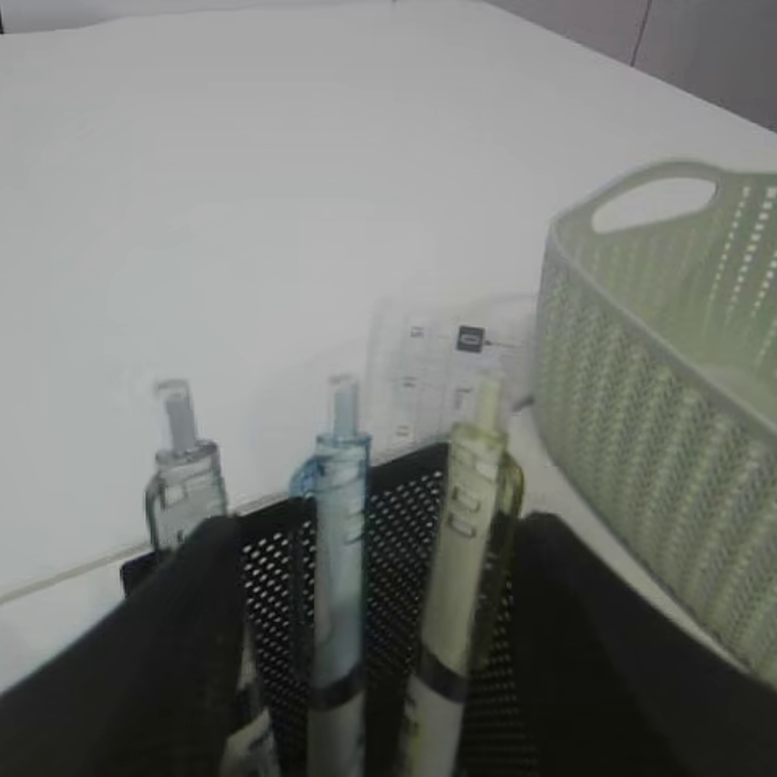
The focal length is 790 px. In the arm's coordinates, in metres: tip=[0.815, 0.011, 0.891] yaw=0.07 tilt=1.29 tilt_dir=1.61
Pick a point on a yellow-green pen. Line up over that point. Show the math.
Yellow-green pen: at (475, 504)
Going straight down, the gripper lands at: (346, 758)
Offset right in the image ≈ 0.020 m
Offset up in the image ≈ 0.025 m
Image right, in the arm's axes = (cos(yaw), sin(yaw)) = (cos(0.07), sin(0.07)) = (0.998, 0.070)
Image up, in the arm's axes = (-sin(yaw), cos(yaw)) = (-0.070, 0.998)
Move = offset right × image right + offset up × image up = 0.020 × (0.998, 0.070) + 0.025 × (-0.070, 0.998) = (0.018, 0.026) m
Goal = tip + move = (0.815, 0.011) + (0.018, 0.026) = (0.833, 0.037) m
Distance to move = √(0.018² + 0.026²) = 0.032 m
Already lined up (within 0.02 m)? 0.032 ≥ 0.02, so no
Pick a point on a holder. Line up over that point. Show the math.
Holder: at (405, 517)
Going straight down, the gripper lands at: (346, 758)
Offset right in the image ≈ 0.010 m
Offset up in the image ≈ 0.037 m
Image right, in the arm's axes = (cos(yaw), sin(yaw)) = (cos(0.07), sin(0.07)) = (0.998, 0.070)
Image up, in the arm's axes = (-sin(yaw), cos(yaw)) = (-0.070, 0.998)
Move = offset right × image right + offset up × image up = 0.010 × (0.998, 0.070) + 0.037 × (-0.070, 0.998) = (0.007, 0.038) m
Goal = tip + move = (0.815, 0.011) + (0.007, 0.038) = (0.822, 0.049) m
Distance to move = √(0.007² + 0.038²) = 0.039 m
Already lined up (within 0.02 m)? 0.039 ≥ 0.02, so no
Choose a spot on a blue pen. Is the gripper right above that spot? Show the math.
Blue pen: at (339, 533)
Going straight down, the gripper lands at: (346, 758)
Offset right in the image ≈ -0.005 m
Offset up in the image ≈ 0.024 m
Image right, in the arm's axes = (cos(yaw), sin(yaw)) = (cos(0.07), sin(0.07)) = (0.998, 0.070)
Image up, in the arm's axes = (-sin(yaw), cos(yaw)) = (-0.070, 0.998)
Move = offset right × image right + offset up × image up = -0.005 × (0.998, 0.070) + 0.024 × (-0.070, 0.998) = (-0.007, 0.024) m
Goal = tip + move = (0.815, 0.011) + (-0.007, 0.024) = (0.808, 0.035) m
Distance to move = √((-0.007)² + 0.024²) = 0.025 m
Lined up (within 0.02 m)? 0.025 ≥ 0.02, so no
